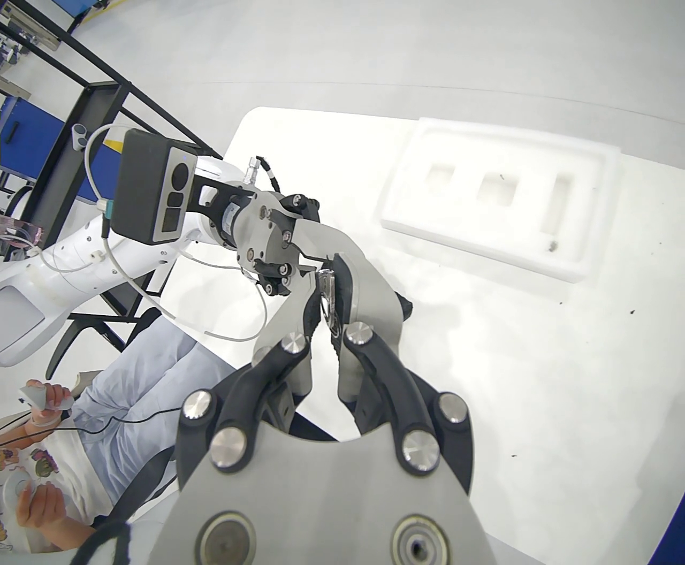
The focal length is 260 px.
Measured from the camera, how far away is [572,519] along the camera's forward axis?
0.949ft

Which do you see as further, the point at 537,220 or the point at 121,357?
the point at 121,357

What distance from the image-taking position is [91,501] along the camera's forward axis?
1.712 feet

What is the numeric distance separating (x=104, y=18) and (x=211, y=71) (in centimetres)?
325.1

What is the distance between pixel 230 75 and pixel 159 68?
102.5cm

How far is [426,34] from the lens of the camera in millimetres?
1202

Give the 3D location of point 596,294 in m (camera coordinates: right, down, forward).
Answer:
(0.380, 0.033, 0.338)

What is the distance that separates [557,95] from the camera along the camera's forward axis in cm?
92.2

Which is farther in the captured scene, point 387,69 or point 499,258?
point 387,69

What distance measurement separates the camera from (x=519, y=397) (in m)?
0.348

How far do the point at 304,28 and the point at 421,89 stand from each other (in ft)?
3.227

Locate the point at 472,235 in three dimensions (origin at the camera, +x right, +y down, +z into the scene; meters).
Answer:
(0.213, -0.056, 0.384)

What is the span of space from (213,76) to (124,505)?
2330 millimetres

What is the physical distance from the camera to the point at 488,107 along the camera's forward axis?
1.016 m

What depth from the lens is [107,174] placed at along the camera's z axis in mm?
1741

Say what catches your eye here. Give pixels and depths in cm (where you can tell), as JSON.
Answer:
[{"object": "white foam tray", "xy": [502, 197], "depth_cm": 38.3}, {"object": "key", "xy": [327, 297]}]

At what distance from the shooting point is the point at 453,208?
405 mm

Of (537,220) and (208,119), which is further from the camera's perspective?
(208,119)
